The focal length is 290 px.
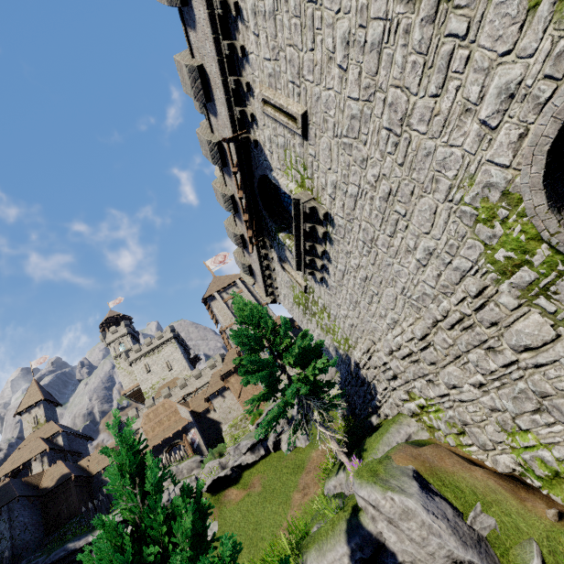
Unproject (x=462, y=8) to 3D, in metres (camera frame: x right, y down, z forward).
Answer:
(2.67, -4.03, 4.38)

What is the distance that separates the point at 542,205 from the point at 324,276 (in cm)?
858

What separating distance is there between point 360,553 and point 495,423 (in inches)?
178

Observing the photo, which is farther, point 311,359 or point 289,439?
point 311,359

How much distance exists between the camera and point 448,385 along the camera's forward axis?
8.22 metres

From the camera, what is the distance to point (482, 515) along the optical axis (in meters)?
6.34

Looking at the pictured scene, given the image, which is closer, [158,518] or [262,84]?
[158,518]

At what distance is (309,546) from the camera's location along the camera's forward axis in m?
7.93

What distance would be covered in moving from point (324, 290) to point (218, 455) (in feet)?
52.5

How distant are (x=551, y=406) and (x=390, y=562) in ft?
15.8

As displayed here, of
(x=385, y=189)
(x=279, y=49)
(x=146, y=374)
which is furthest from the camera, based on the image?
(x=146, y=374)

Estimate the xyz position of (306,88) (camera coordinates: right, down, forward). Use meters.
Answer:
(0.65, -5.20, 7.96)

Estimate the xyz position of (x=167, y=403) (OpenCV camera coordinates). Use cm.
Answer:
(-1443, 1526, 3658)

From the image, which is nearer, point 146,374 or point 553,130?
point 553,130

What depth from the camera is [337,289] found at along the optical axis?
1250 centimetres

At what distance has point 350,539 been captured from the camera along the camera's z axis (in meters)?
7.04

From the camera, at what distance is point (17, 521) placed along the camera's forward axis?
83.8 feet

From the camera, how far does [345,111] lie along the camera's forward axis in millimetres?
7217

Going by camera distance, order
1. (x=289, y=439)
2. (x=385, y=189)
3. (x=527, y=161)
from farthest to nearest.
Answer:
(x=289, y=439)
(x=385, y=189)
(x=527, y=161)

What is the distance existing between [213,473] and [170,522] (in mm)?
18015

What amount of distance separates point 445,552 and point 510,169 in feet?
23.7

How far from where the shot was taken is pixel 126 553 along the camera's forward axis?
3669mm

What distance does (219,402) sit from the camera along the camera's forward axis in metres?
36.2
